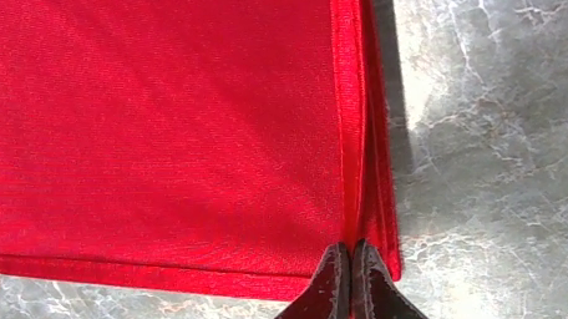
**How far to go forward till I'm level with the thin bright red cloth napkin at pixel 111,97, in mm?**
53 millimetres

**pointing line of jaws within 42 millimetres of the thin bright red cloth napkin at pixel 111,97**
no

